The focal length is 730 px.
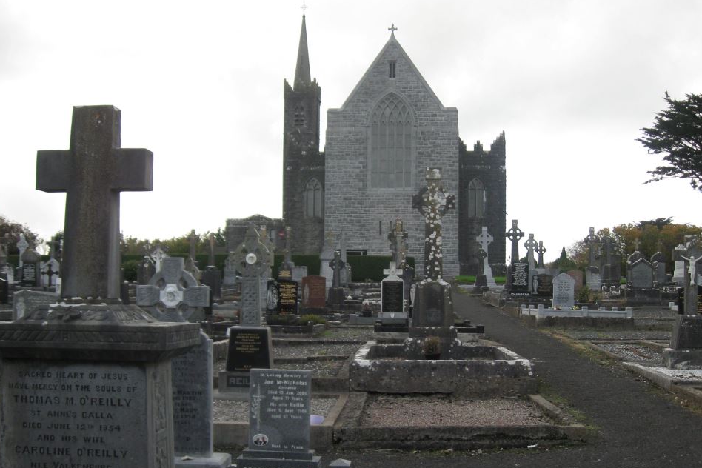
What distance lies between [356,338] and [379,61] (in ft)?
97.4

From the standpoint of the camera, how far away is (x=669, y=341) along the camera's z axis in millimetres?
14794

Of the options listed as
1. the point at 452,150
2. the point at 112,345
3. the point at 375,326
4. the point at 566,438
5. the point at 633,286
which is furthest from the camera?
the point at 452,150

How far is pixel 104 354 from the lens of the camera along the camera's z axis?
3799mm

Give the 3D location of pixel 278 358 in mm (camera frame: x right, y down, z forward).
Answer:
(-1193, 2050, 12021)

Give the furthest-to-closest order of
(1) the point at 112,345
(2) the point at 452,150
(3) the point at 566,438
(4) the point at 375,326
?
(2) the point at 452,150, (4) the point at 375,326, (3) the point at 566,438, (1) the point at 112,345

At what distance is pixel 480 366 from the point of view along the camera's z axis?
29.9 feet

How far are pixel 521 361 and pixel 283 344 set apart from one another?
7.05 metres

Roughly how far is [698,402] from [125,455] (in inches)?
275

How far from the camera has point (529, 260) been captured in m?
27.9

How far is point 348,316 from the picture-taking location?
2127 cm

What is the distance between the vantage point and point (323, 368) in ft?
37.6

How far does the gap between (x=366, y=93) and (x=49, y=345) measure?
4039 cm

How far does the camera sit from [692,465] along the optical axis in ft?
20.0

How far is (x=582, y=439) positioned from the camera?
686 cm

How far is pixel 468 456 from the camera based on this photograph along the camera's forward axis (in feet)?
21.4

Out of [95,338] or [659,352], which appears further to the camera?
[659,352]

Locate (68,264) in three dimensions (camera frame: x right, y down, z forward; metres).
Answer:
(-1.60, 0.17, 4.12)

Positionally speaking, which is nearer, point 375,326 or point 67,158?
point 67,158

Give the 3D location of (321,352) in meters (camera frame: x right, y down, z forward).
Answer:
(-0.57, 2.24, 13.79)

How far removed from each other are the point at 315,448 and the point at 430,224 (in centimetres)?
599

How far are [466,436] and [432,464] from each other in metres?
0.71

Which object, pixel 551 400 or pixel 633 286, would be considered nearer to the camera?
pixel 551 400
